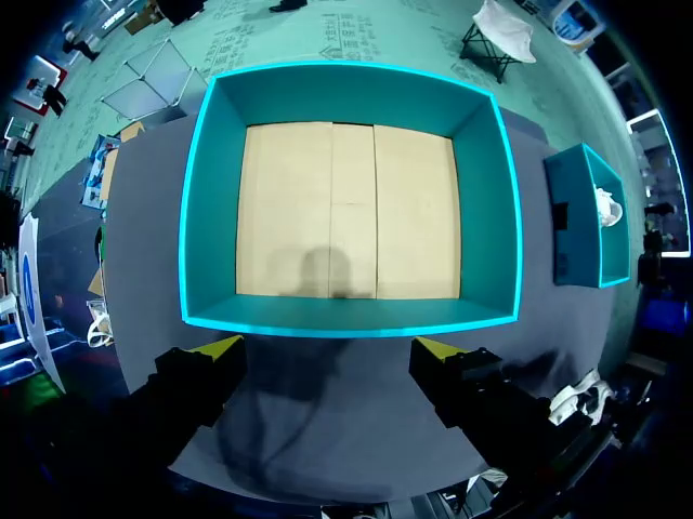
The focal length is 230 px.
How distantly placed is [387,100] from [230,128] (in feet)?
0.730

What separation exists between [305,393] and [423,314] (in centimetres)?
24.1

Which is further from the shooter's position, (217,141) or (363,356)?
(363,356)

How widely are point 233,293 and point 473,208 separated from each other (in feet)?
1.245

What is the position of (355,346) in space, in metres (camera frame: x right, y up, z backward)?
(0.027, -0.137, -0.338)

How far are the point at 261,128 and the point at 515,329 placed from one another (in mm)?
611

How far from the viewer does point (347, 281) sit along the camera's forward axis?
0.329m

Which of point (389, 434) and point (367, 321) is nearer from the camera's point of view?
point (367, 321)

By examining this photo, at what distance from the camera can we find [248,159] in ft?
1.052

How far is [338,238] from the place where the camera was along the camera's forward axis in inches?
12.91

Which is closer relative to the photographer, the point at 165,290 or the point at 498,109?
the point at 498,109

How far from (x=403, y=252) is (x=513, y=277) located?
16.6 cm

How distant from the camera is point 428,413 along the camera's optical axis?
347mm

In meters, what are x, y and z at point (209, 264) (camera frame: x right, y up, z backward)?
(-0.153, -0.007, -0.242)

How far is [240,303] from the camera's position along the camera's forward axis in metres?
0.269

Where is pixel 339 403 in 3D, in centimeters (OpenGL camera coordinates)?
(0.2, -25.1, -33.9)

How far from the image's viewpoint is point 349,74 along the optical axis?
210 millimetres

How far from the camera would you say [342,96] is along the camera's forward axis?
257mm

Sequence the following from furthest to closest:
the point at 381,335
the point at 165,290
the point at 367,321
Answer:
the point at 165,290 > the point at 367,321 > the point at 381,335

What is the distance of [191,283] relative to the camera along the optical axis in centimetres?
20.1

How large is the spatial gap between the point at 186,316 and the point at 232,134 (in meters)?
0.248

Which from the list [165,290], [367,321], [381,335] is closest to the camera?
[381,335]

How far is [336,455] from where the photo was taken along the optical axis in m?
0.341
